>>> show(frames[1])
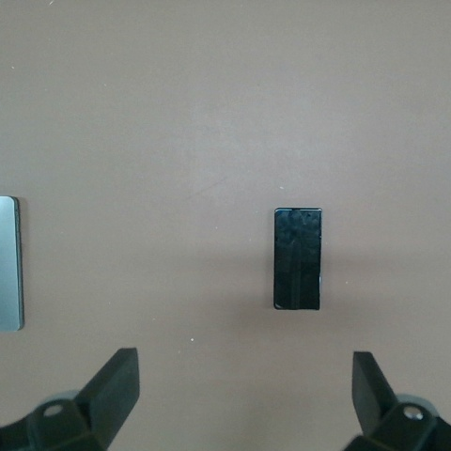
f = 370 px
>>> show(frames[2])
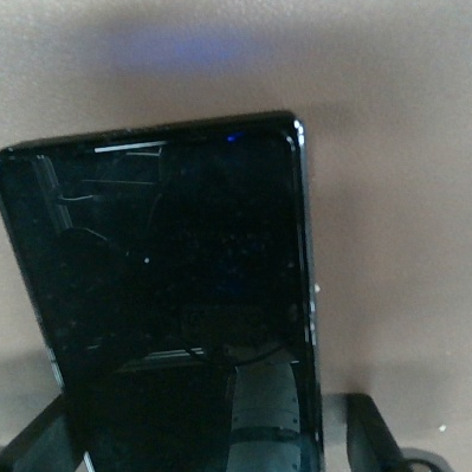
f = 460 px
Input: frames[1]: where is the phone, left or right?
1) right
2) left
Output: 1) right
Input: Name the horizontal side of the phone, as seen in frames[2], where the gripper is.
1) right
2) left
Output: 1) right
